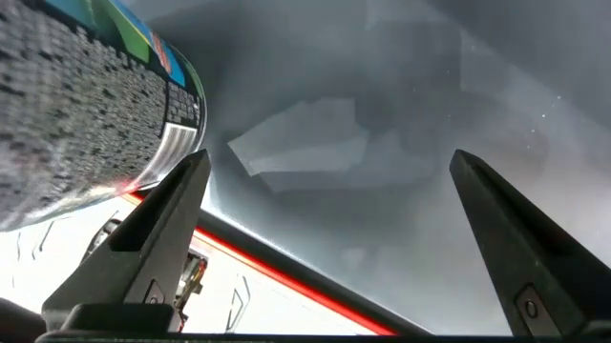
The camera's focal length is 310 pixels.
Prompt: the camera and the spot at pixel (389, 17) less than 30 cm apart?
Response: yes

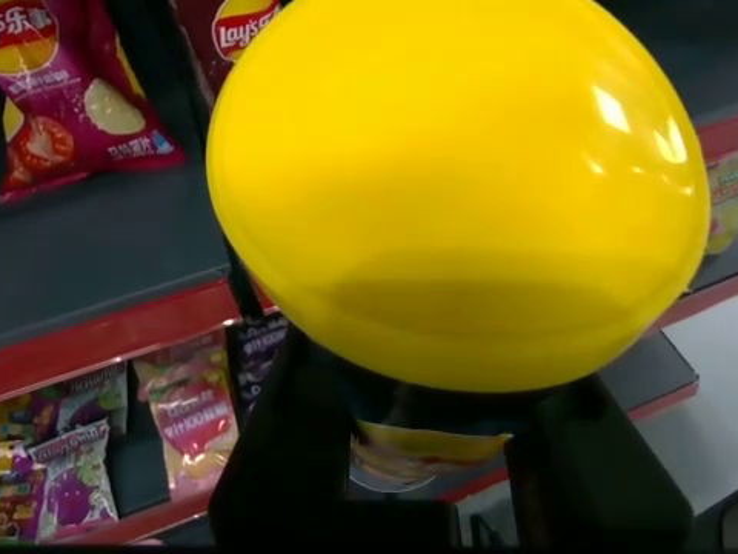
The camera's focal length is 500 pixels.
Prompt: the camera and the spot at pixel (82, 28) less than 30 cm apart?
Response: no

